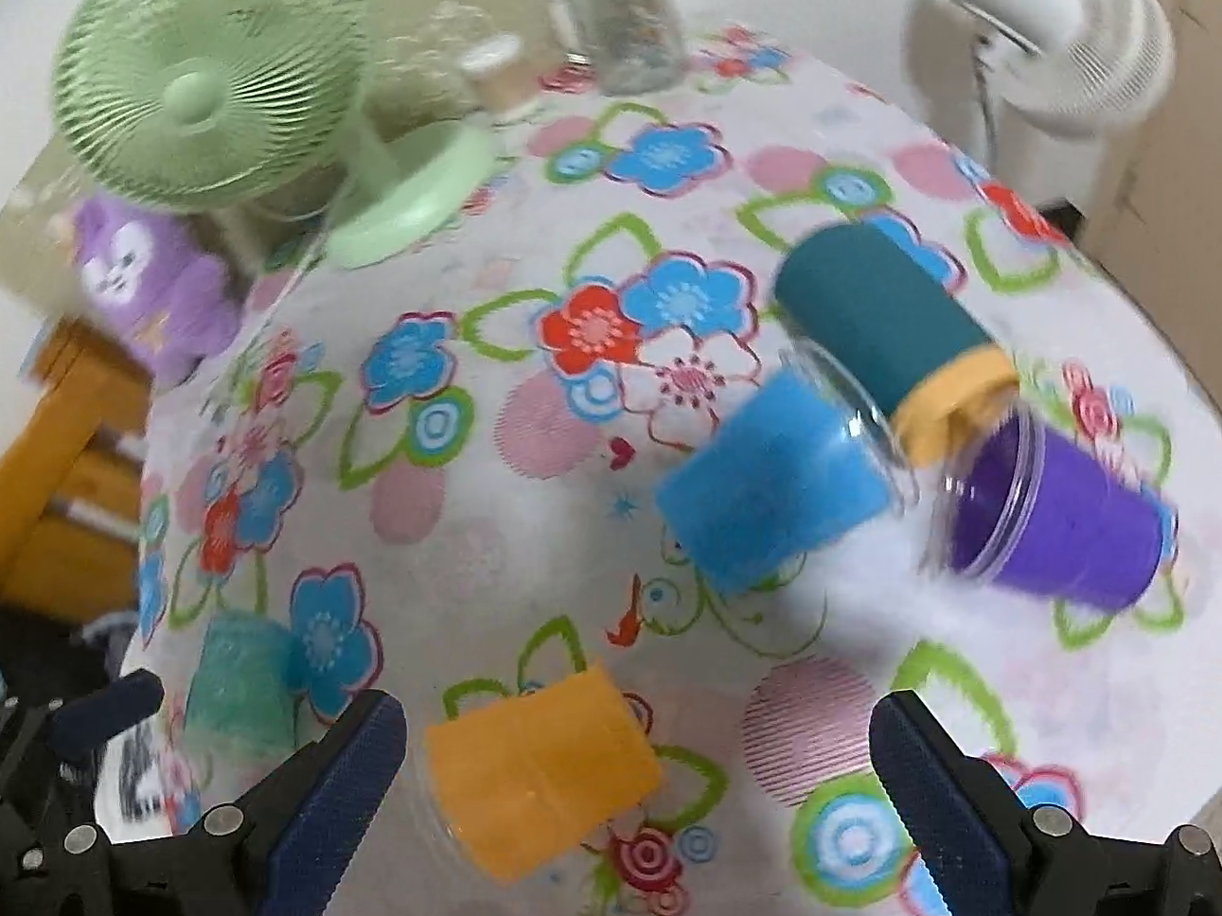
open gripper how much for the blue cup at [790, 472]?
7.6 cm
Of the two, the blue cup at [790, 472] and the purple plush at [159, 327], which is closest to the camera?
the blue cup
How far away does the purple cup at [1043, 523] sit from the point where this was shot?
15.3 cm
